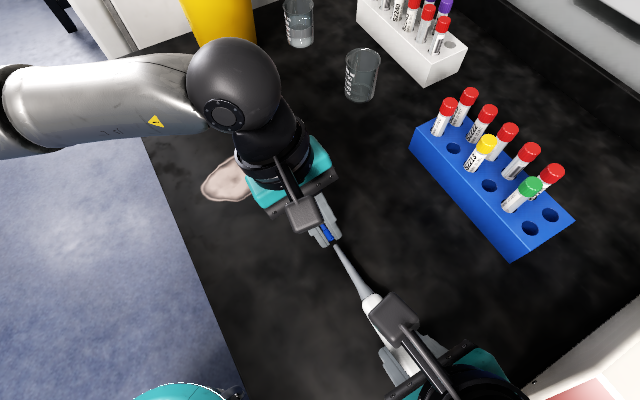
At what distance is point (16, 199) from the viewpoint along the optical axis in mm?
1393

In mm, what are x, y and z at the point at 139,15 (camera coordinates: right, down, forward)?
(-352, -360, 643)

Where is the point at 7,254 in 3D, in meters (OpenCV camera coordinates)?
(-1.213, 0.212, 1.281)

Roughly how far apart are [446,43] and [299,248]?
1.378 ft

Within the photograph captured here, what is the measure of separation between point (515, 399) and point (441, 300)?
0.683ft

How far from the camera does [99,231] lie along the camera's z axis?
132.0 centimetres

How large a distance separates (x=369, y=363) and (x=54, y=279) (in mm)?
1360

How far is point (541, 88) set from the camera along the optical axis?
1.848 ft

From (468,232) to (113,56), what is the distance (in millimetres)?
747

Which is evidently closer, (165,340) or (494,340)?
(494,340)

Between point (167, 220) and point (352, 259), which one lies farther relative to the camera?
point (167, 220)

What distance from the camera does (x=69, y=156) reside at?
1492 millimetres

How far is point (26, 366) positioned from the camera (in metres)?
1.098

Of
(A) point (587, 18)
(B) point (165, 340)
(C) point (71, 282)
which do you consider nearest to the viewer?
(A) point (587, 18)

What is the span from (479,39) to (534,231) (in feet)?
1.347

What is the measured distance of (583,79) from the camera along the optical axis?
1.708 feet

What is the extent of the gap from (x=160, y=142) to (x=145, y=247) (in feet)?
3.016

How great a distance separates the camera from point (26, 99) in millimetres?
253

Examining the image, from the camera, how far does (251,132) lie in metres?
0.246

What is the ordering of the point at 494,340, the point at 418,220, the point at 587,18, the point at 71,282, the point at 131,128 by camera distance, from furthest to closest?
the point at 71,282 → the point at 587,18 → the point at 418,220 → the point at 494,340 → the point at 131,128

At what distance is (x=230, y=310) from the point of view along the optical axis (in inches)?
15.81

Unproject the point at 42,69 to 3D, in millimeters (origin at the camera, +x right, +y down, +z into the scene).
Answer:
(-220, -104, 262)
